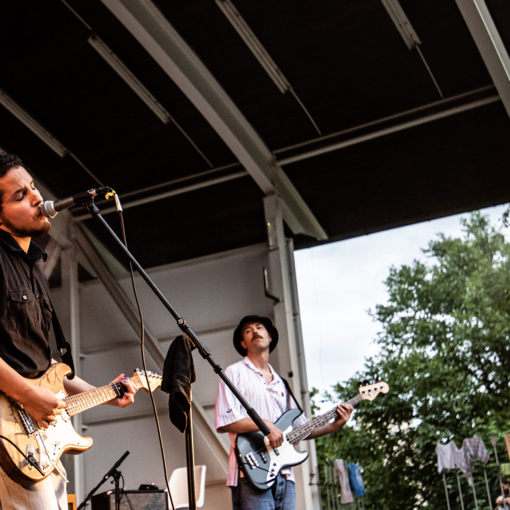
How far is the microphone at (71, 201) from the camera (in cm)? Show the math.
Edges: (39, 210), (112, 191)
Real size across the view ≈ 25.1 cm
Size in the image = √((112 − 39)² + (210 − 191)²) = 75 px
Focal length ≈ 730 px
Depth = focal length × real size ÷ size in the image = 730 × 25.1 ÷ 75 = 244.3 cm
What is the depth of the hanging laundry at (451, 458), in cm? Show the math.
Edges: (439, 441), (439, 473)
Real size across the view ≈ 34.0 cm
Size in the image = 473 − 441 = 32 px
Depth = focal length × real size ÷ size in the image = 730 × 34.0 ÷ 32 = 775.6 cm
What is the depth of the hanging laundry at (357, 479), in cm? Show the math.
Edges: (352, 461), (359, 496)
Real size across the view ≈ 39.2 cm
Size in the image = √((359 − 352)² + (496 − 461)²) = 36 px
Depth = focal length × real size ÷ size in the image = 730 × 39.2 ÷ 36 = 794.9 cm
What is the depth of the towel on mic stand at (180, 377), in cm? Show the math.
Edges: (186, 335), (172, 424)
Real size across the view ≈ 32.3 cm
Size in the image = √((186 − 172)² + (424 − 335)²) = 90 px
Depth = focal length × real size ÷ size in the image = 730 × 32.3 ÷ 90 = 262.0 cm
